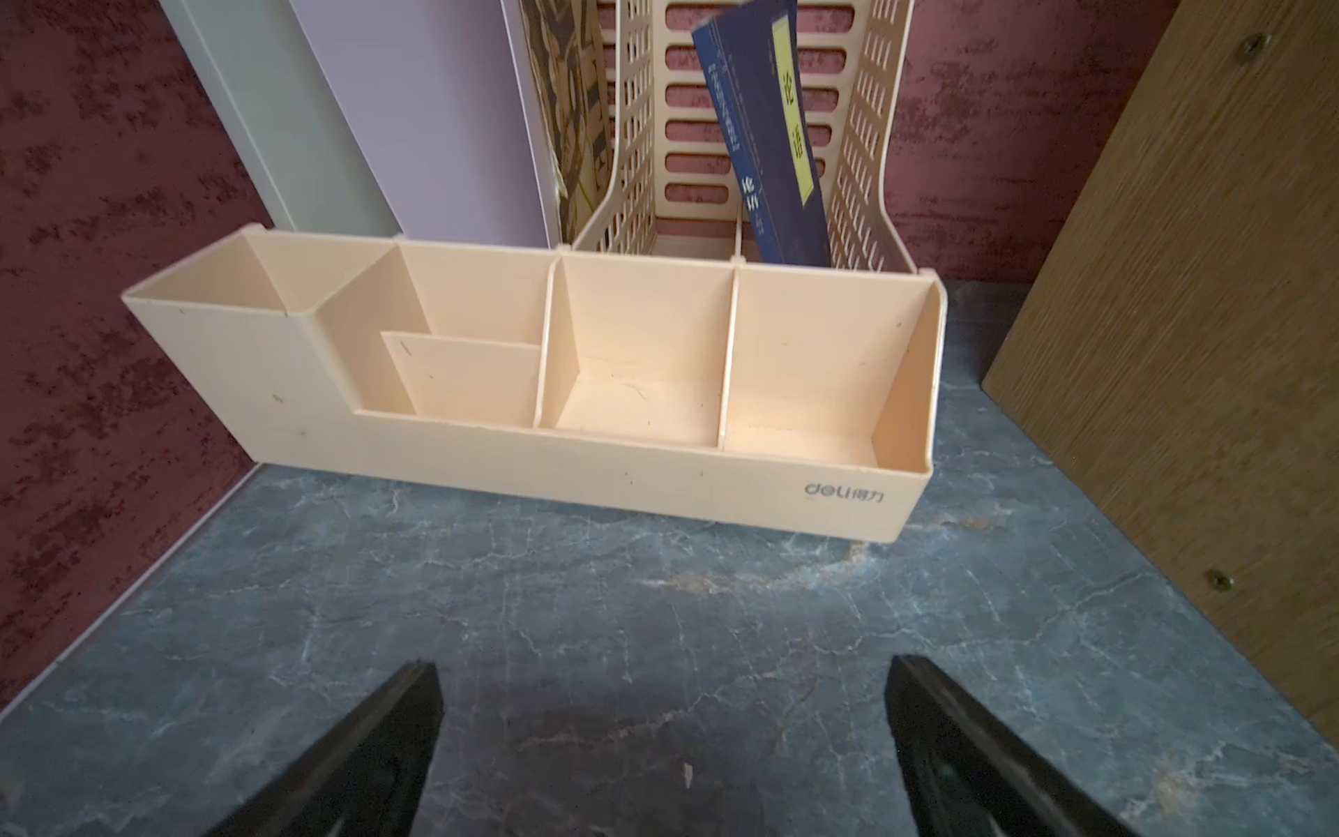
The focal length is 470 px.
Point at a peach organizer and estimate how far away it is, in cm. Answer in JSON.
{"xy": [507, 463], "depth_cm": 21.4}
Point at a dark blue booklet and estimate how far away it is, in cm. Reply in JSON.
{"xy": [754, 130], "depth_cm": 22.7}
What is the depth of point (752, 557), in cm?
21.0
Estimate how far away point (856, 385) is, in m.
0.226
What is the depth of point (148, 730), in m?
0.163
